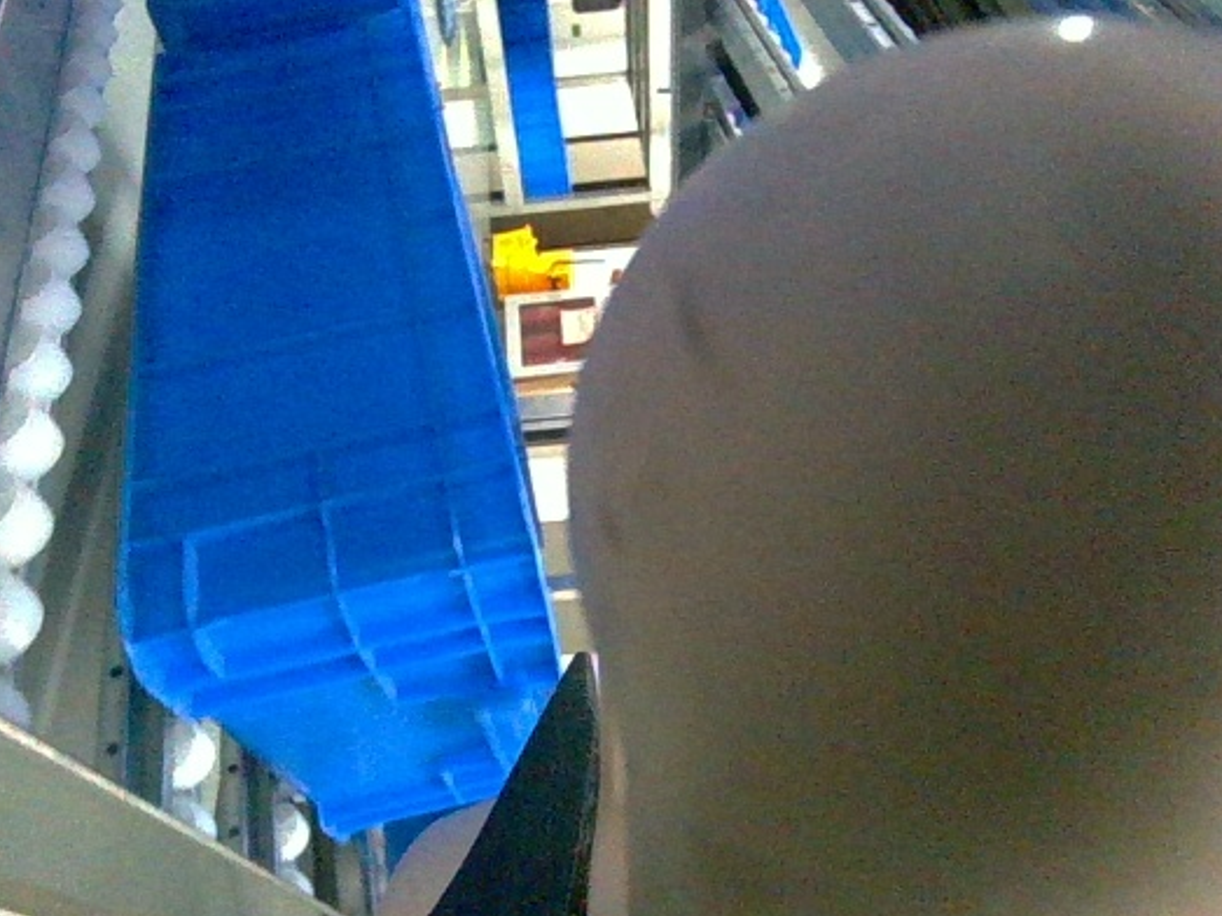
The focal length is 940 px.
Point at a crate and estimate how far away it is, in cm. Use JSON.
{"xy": [321, 403], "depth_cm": 39.1}
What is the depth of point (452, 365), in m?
0.41
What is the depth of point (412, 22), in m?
0.57
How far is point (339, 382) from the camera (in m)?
0.40
